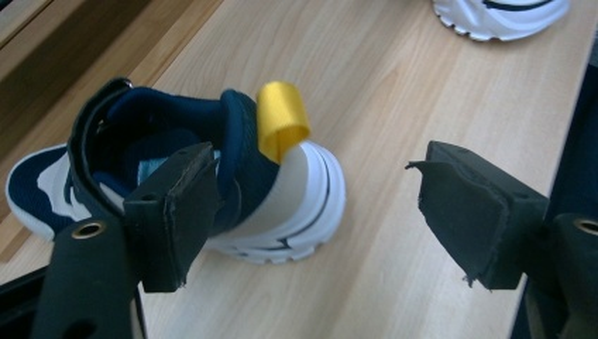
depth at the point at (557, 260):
6.3cm
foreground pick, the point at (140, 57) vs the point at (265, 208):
The point at (265, 208)
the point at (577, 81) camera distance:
21.8cm
